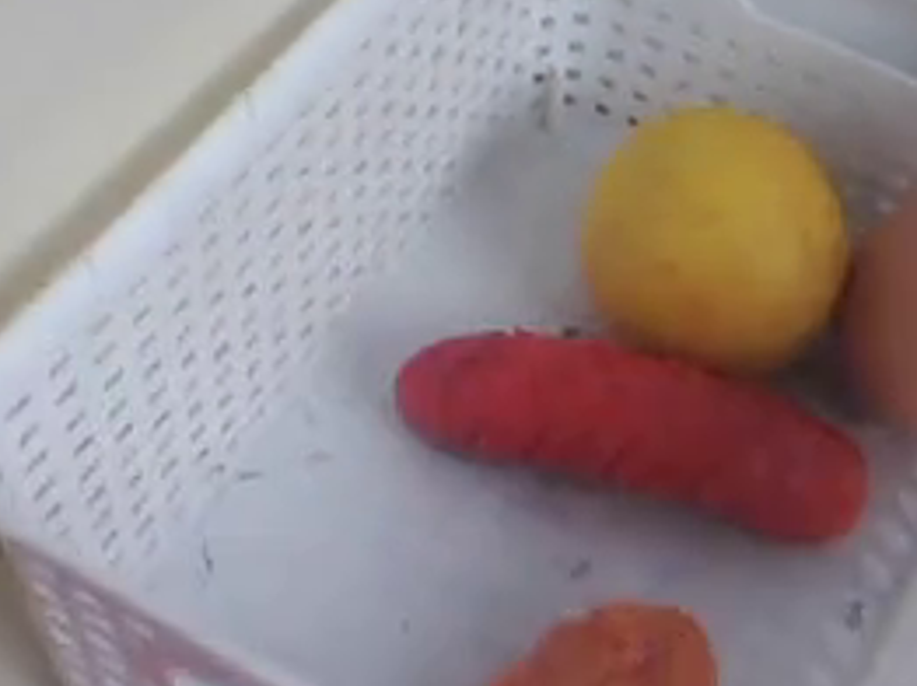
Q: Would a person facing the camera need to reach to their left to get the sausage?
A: yes
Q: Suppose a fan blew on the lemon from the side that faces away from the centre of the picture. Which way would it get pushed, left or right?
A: left
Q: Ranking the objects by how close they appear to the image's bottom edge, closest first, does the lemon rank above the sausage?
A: no
